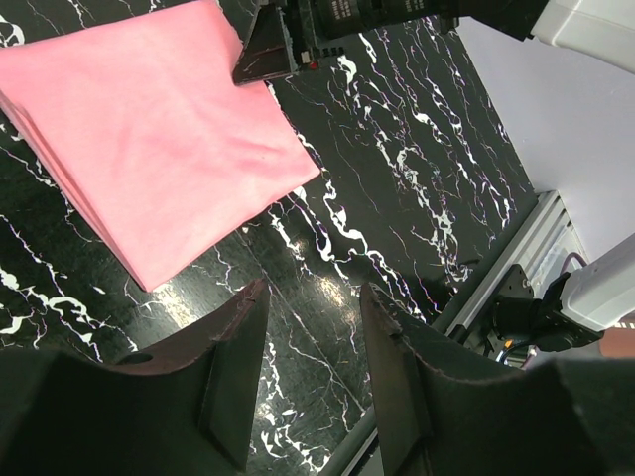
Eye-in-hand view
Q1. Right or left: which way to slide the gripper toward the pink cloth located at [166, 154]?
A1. I'm going with left.

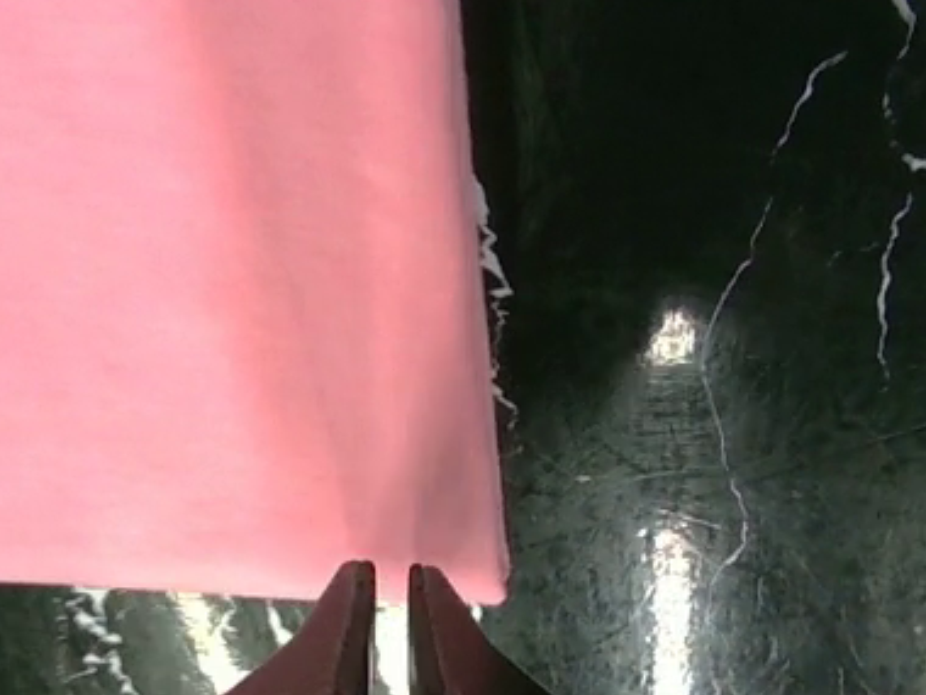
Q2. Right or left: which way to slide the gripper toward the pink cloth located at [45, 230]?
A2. I'm going with left.

